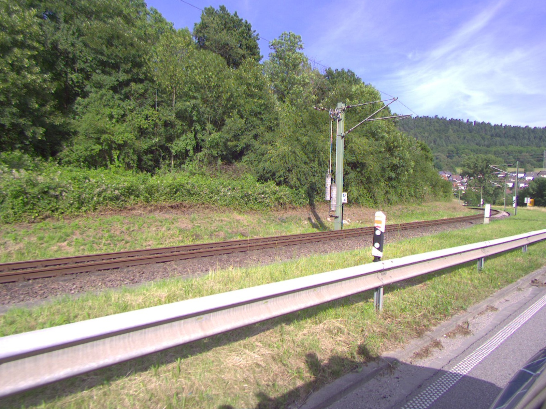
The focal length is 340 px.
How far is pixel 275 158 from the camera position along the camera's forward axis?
29571 millimetres

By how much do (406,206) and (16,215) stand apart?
40043 millimetres

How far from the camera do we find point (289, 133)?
33.6 meters

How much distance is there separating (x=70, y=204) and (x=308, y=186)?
61.8 ft

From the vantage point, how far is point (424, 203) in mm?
51876

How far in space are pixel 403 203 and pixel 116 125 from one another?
3461 cm

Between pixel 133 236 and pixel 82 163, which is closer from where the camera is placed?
pixel 133 236

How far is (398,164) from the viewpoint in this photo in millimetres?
43226

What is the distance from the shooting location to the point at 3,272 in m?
6.81

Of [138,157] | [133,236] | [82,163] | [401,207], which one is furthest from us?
[401,207]

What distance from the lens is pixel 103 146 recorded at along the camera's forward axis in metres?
27.5

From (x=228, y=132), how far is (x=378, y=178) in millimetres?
15678

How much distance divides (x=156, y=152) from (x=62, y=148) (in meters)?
8.12

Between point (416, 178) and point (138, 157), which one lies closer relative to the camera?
point (138, 157)

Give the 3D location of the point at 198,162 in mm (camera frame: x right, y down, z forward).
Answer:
(-7204, -3932, 32406)

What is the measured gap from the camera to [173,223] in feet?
55.1

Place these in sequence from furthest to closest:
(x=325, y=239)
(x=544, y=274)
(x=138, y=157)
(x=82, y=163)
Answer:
1. (x=138, y=157)
2. (x=82, y=163)
3. (x=325, y=239)
4. (x=544, y=274)

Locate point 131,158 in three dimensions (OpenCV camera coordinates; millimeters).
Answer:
(-13609, -4290, 31966)

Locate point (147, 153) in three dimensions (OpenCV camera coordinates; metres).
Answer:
(-12.26, -4.80, 32.54)

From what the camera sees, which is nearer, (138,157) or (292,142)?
(292,142)

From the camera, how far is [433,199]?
5724 cm

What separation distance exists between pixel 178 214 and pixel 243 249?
367 inches

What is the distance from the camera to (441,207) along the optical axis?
50576mm
